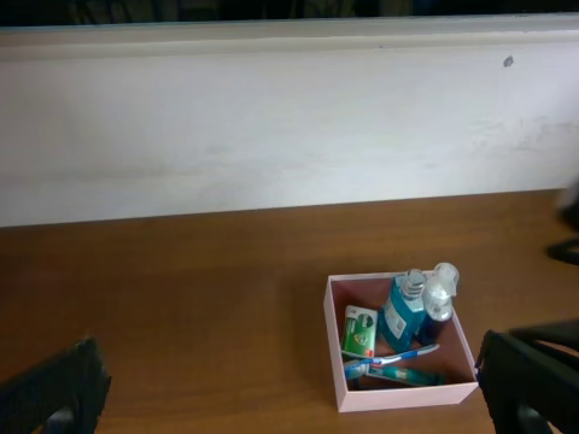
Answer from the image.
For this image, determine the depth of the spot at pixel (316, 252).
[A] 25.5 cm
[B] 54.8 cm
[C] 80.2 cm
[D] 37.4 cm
[C]
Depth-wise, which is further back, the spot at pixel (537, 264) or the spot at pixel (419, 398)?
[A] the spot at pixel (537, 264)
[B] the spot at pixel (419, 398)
[A]
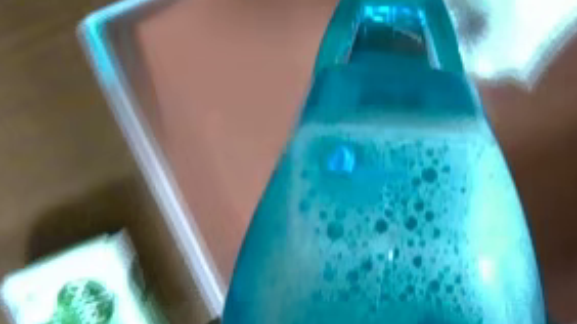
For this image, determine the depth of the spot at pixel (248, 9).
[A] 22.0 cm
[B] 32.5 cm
[B]
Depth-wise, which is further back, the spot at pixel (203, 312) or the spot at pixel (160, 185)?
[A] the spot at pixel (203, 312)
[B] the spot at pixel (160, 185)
[A]
